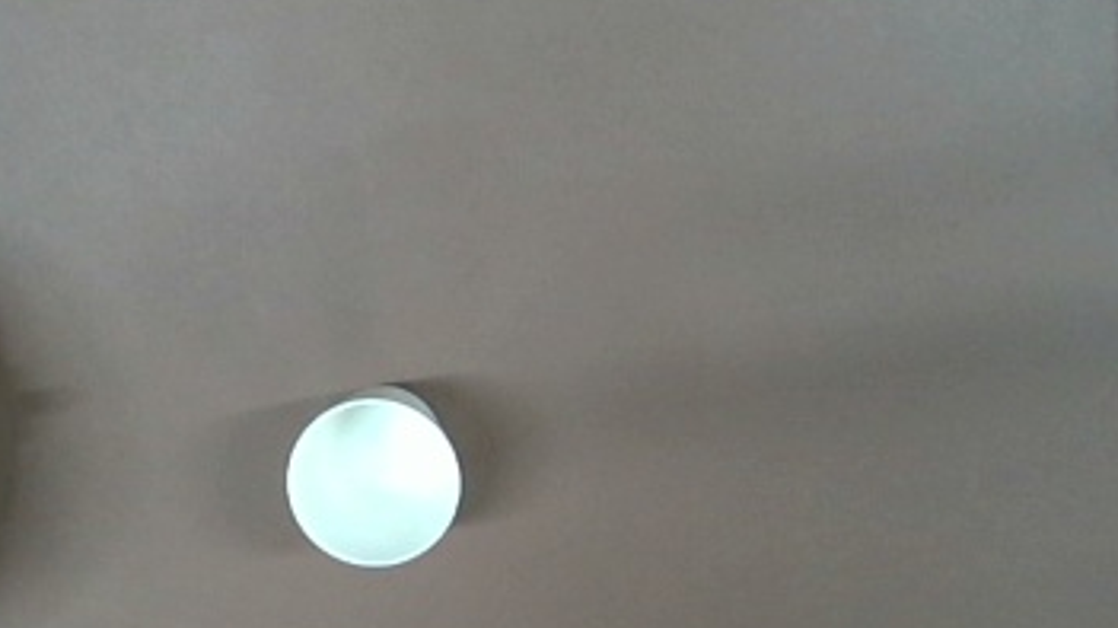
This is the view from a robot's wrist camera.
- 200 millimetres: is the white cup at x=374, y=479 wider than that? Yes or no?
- No.
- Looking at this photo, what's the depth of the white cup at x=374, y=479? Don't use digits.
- Five hundred fifty-seven millimetres.
